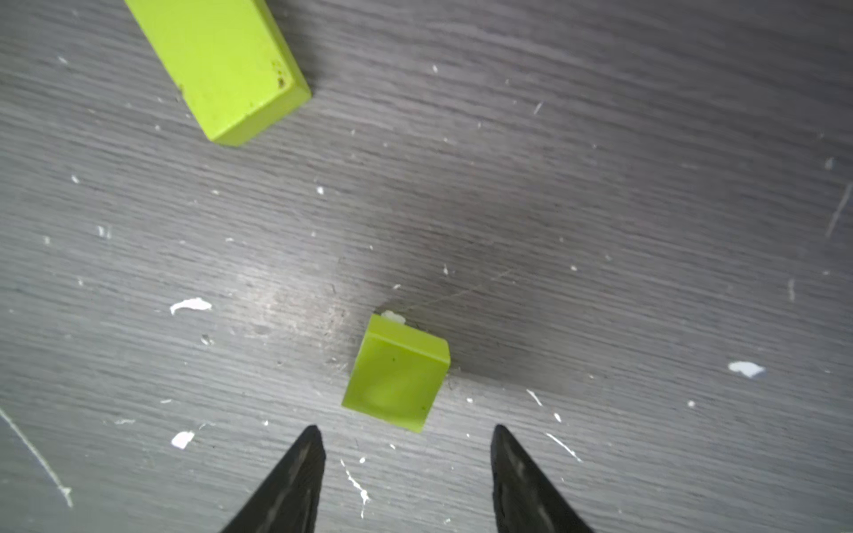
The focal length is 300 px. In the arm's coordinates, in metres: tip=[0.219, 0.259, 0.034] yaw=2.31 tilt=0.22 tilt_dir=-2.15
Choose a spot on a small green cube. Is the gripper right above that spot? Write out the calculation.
Small green cube: pixel (397, 373)
Spot straight below the gripper: (415, 433)
Error right in the image ≈ -0.005 m
Error up in the image ≈ 0.021 m
Image right, in the arm's axes = (cos(yaw), sin(yaw)) = (cos(2.31), sin(2.31)) = (-0.674, 0.739)
Image up, in the arm's axes = (-sin(yaw), cos(yaw)) = (-0.739, -0.674)
Move = error right × image right + error up × image up = -0.005 × (-0.674, 0.739) + 0.021 × (-0.739, -0.674) = (-0.012, -0.018) m
Goal = tip + move = (0.219, 0.259) + (-0.012, -0.018) = (0.207, 0.241) m
Length of the move = √((-0.012)² + (-0.018)²) = 0.022 m
Lined up (within 0.02 m)? 0.022 ≥ 0.02, so no
